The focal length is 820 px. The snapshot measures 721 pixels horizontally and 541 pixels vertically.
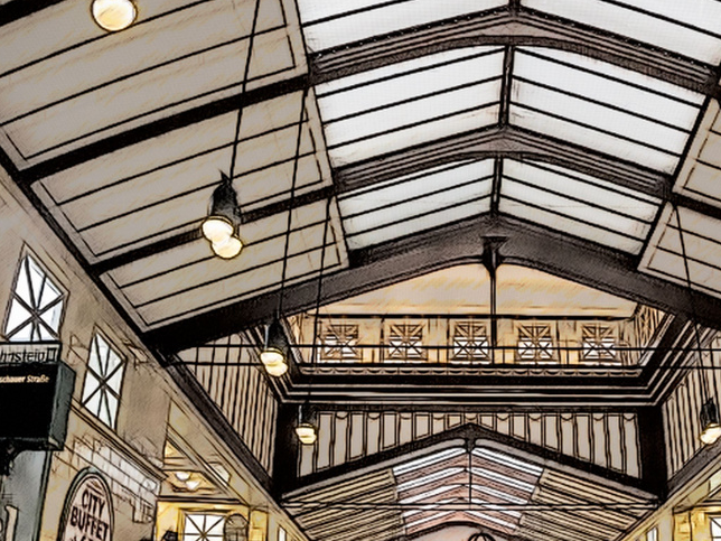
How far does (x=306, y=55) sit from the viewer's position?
8.83 meters

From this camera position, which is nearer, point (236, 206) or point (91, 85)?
point (236, 206)

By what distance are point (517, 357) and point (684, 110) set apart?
289 inches

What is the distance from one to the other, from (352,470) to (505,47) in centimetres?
1100

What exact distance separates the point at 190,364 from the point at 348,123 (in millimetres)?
4374

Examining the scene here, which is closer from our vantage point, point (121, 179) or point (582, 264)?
point (121, 179)

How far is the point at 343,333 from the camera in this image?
53.6 ft

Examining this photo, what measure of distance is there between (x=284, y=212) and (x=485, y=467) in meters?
12.0

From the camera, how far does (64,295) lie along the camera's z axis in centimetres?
855

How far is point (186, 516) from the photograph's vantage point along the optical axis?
16.1 meters

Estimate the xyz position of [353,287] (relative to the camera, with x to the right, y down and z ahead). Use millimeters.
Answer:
(-75, 298, 12358)

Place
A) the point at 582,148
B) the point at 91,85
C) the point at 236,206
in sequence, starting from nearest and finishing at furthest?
1. the point at 236,206
2. the point at 91,85
3. the point at 582,148

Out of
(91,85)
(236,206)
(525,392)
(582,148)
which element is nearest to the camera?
(236,206)

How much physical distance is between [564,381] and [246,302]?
6702mm

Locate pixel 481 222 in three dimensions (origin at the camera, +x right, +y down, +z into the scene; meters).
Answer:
(1.83, -0.67, 12.31)

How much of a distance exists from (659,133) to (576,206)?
6.72ft

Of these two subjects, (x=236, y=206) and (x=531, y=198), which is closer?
(x=236, y=206)

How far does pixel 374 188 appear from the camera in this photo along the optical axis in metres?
11.1

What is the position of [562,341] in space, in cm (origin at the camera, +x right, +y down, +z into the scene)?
(410, 145, 1626)

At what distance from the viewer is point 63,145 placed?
8354 millimetres

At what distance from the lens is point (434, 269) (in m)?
12.7

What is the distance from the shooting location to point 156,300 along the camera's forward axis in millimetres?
10680

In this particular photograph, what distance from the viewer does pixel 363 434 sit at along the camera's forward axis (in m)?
18.1
